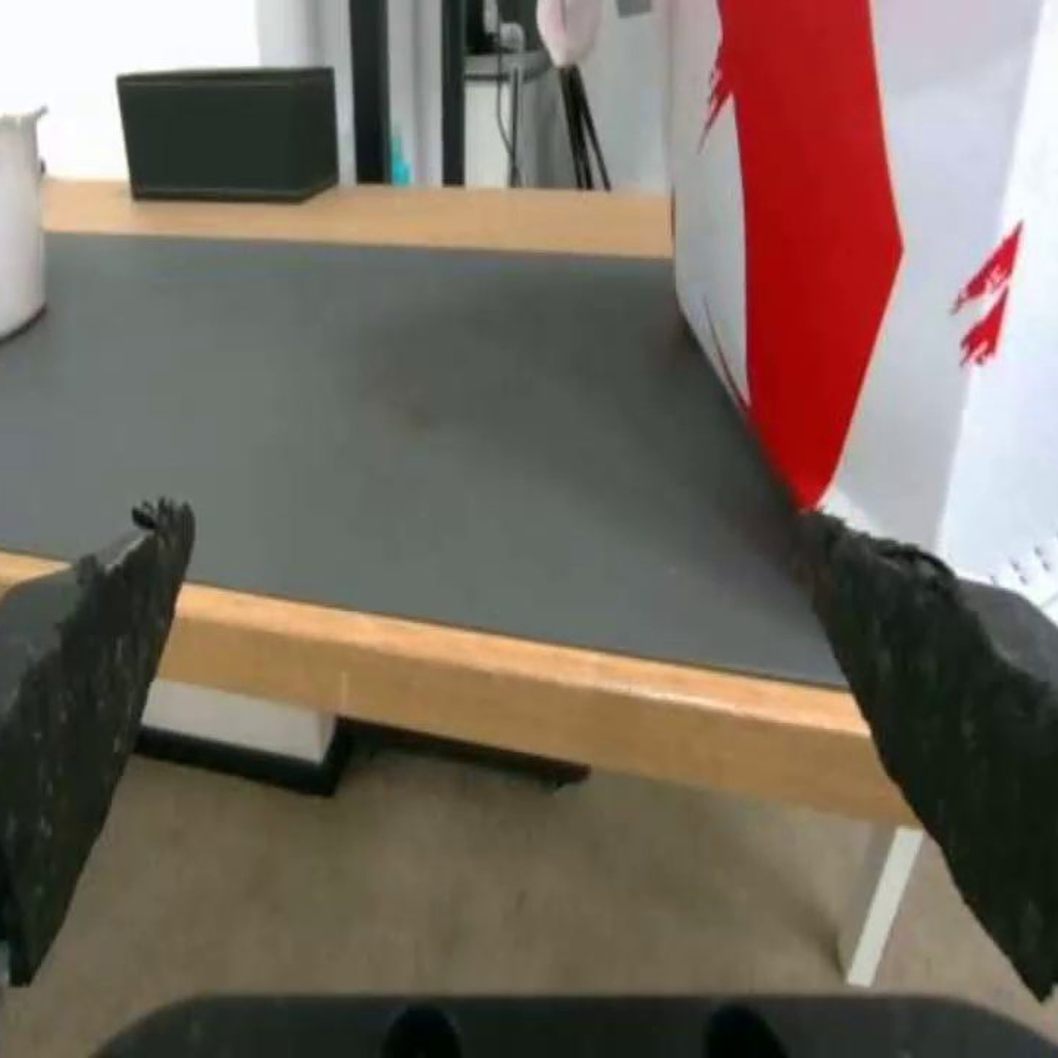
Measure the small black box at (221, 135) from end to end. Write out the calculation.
Actual span ≈ 22.4 cm
Edge pixels: (125, 137), (335, 133)
Apparent span = √((335 - 125)² + (137 - 133)²) = 210 px
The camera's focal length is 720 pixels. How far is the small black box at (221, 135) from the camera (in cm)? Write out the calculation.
Distance from the camera = focal length · actual span / apparent span = 720 · 22.4 / 210 = 76.8 cm
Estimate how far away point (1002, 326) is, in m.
0.166
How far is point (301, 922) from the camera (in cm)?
105.8
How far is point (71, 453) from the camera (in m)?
0.325
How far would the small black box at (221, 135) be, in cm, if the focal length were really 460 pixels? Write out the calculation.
Distance from the camera = focal length · actual span / apparent span = 460 · 22.4 / 210 = 49.1 cm
